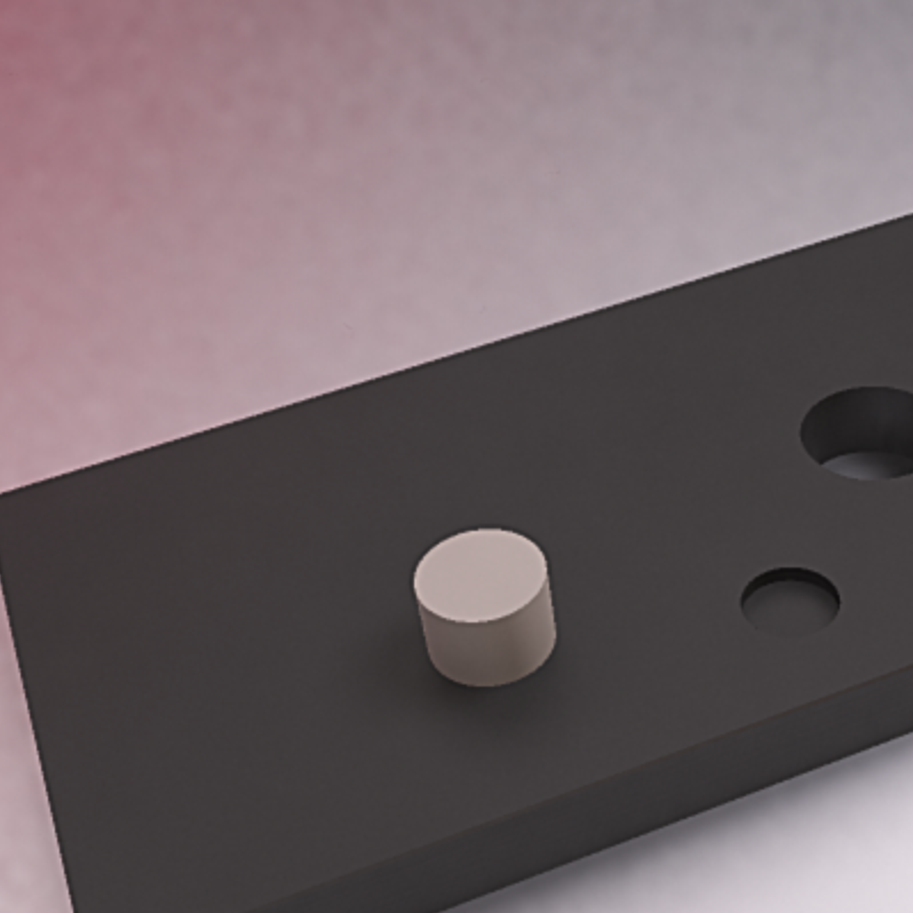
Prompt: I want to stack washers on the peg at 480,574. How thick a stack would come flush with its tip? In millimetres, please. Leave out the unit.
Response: 14

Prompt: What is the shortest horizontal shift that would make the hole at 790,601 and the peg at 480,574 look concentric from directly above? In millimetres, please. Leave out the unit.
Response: 48

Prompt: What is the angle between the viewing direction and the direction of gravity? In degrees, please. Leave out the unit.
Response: 51

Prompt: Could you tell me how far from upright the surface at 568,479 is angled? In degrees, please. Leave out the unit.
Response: 90

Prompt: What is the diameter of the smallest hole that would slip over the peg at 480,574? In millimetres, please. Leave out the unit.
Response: 21

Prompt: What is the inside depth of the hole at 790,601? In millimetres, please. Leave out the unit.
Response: 3

